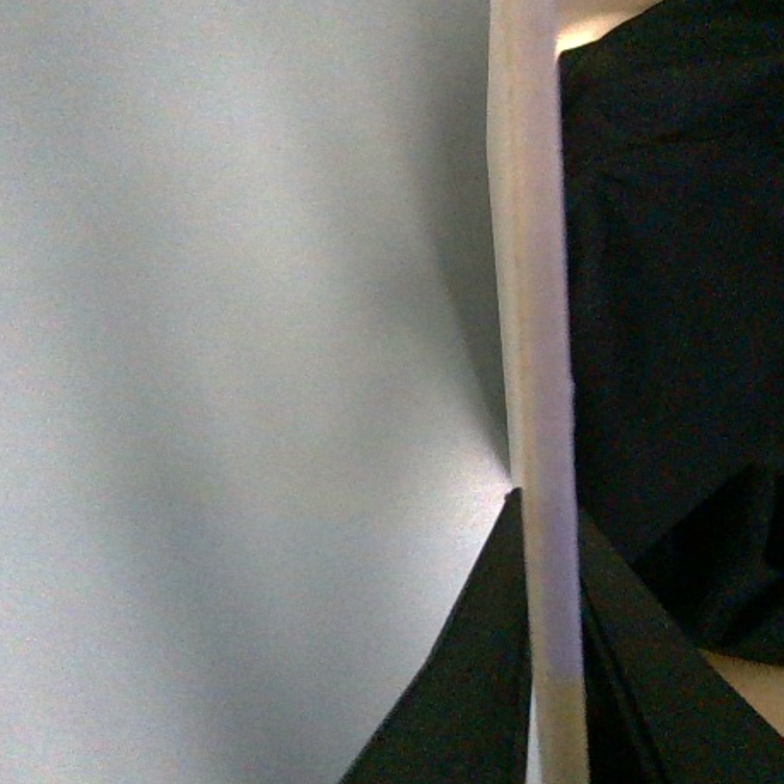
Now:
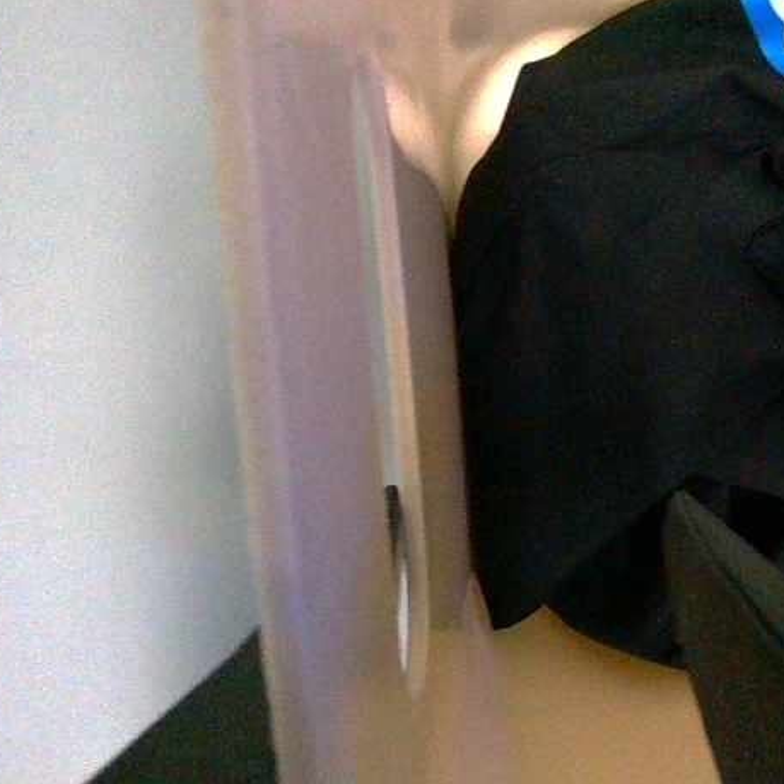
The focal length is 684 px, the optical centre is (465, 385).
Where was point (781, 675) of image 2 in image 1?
on the gripper
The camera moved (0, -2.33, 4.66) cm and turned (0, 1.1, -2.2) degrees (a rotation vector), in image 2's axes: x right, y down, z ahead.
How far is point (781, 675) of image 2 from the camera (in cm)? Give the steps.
Match in image 1: it moves with the camera, so can't triangulate
Depth ≈ 7.1 cm
